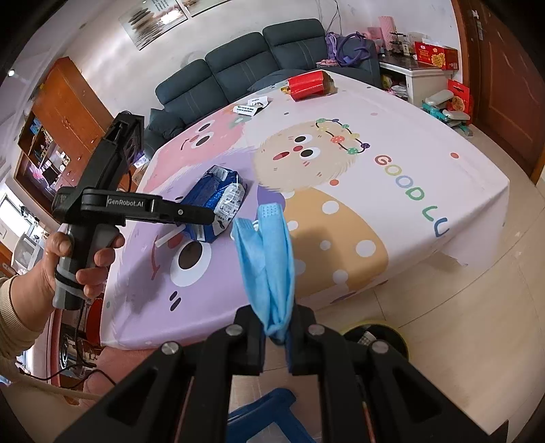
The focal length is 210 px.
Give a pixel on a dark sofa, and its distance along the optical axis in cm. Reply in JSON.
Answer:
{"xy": [238, 68], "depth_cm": 141.5}

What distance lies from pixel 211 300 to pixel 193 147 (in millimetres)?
412

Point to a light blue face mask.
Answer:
(268, 258)

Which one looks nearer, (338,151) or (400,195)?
(400,195)

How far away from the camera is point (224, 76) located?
1.454m

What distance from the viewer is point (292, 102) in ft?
1.310

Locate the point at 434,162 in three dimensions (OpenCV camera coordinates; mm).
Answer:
(188, -85, 181)

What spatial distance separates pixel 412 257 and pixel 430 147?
159 millimetres

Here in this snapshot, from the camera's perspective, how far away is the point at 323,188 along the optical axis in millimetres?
219

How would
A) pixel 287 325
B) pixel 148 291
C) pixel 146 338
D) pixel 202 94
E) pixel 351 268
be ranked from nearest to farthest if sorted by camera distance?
pixel 287 325 < pixel 351 268 < pixel 146 338 < pixel 148 291 < pixel 202 94

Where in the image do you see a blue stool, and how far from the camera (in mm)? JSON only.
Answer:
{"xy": [266, 409], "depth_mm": 464}

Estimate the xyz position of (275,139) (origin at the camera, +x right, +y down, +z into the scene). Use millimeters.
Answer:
(3, -157, 318)

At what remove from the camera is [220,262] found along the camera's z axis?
216 mm

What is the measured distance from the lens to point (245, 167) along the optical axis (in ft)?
0.984

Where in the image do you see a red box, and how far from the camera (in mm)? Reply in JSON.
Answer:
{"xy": [306, 83], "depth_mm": 346}

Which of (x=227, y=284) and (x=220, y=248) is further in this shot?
(x=220, y=248)

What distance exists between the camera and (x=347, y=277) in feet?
0.524

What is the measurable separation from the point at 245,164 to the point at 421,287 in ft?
2.441

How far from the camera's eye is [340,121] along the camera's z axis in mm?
287

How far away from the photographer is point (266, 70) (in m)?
1.435

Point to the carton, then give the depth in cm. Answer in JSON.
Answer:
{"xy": [218, 194], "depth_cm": 23.2}

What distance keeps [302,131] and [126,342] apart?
0.414 metres
